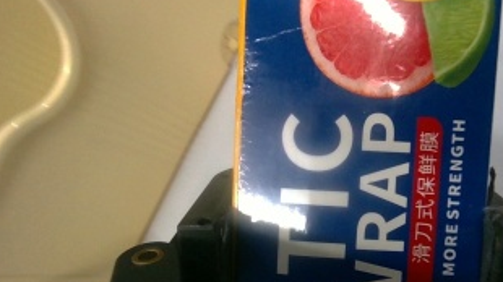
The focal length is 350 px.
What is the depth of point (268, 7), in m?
0.075
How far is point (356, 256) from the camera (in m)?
0.076
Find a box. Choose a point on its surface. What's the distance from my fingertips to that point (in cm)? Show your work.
Where the fingertips would meet: at (334, 196), depth ≈ 11.2 cm
Box: at (370, 55), depth ≈ 7.3 cm
Forward = object depth - fingertip depth = 7.3 - 11.2 = -3.9 cm
Right of the fingertips ≈ 0.5 cm
Down from the fingertips ≈ -3.2 cm
Total distance = √(forward² + right² + down²) = √((-3.9)² + 0.5² + (-3.2)²) = 5.1 cm
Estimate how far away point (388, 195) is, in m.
0.075
